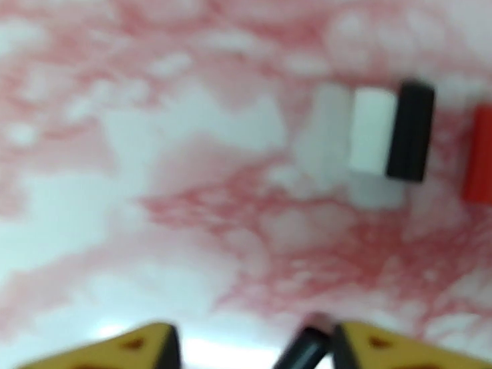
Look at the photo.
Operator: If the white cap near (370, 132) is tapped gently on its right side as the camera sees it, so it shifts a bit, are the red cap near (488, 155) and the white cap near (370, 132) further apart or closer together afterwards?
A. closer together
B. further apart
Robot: B.
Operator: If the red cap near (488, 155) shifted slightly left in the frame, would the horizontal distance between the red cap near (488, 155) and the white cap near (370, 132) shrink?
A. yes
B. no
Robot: A.
